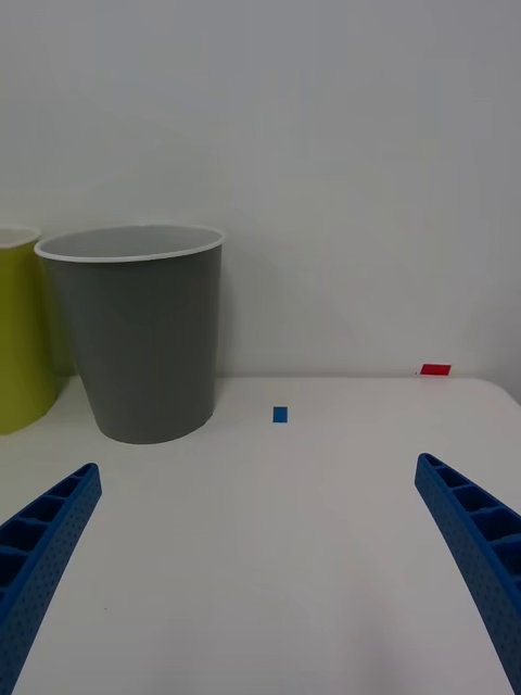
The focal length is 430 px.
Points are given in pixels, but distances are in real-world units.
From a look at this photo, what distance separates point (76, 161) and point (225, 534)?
0.483 metres

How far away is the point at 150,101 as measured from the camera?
0.511 meters

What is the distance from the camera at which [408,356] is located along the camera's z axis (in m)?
0.651

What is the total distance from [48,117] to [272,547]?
555 mm

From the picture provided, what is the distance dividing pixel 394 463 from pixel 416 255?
0.285 m

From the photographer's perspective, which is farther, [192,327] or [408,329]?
[408,329]

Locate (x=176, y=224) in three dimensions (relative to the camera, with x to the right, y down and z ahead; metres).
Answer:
(-0.106, -0.168, 0.567)

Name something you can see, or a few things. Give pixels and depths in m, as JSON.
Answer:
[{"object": "light green bin", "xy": [21, 325], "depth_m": 0.503}]

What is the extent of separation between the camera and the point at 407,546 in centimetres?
37.9

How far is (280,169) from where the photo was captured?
1.775 feet

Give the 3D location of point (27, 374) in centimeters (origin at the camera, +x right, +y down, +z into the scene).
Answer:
(-28.3, 2.9, 52.6)

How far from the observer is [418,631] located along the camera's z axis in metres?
0.311

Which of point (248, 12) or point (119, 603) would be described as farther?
point (248, 12)

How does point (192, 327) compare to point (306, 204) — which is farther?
point (306, 204)

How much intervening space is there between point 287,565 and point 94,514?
0.630 feet

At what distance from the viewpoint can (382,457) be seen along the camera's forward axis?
1.603ft

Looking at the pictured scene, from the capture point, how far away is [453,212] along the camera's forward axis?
0.558 meters

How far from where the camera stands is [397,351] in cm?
64.7
